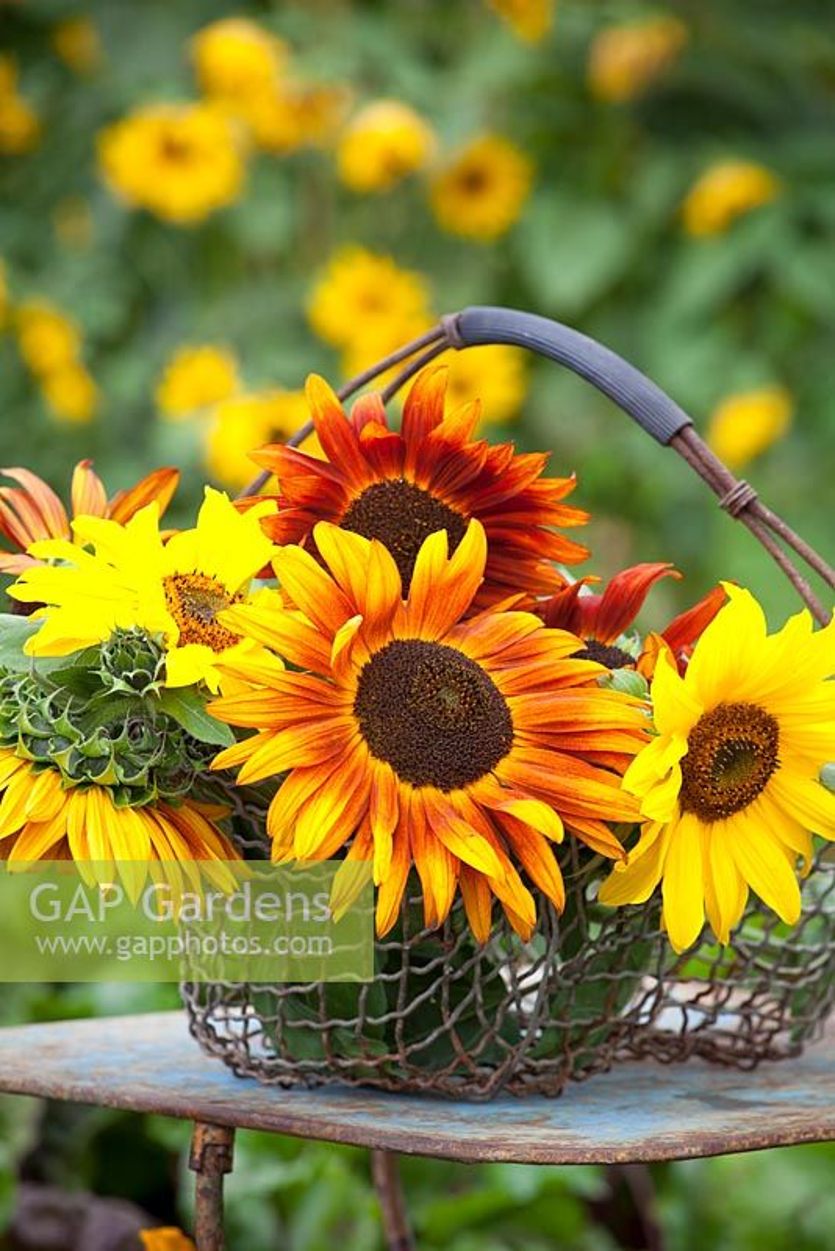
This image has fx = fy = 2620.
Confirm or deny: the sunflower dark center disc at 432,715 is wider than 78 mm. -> no
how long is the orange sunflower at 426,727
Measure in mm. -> 161 mm
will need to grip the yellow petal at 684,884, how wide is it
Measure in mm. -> 14 mm
